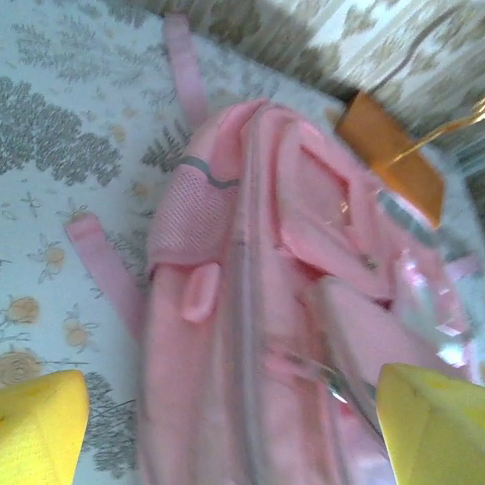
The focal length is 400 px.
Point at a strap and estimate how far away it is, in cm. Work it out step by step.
Pixel: (103, 262)
Edges: (98, 285), (126, 268)
Size in the image = √((126 - 98)² + (285 - 268)²) = 33 px
True size ≈ 2.5 cm
Depth = focal length · true size / size in the image = 400 · 2.5 / 33 = 30.3 cm
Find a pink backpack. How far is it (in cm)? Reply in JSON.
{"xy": [292, 288], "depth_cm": 26.3}
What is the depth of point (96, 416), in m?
0.26
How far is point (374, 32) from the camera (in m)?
0.52
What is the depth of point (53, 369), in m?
0.26
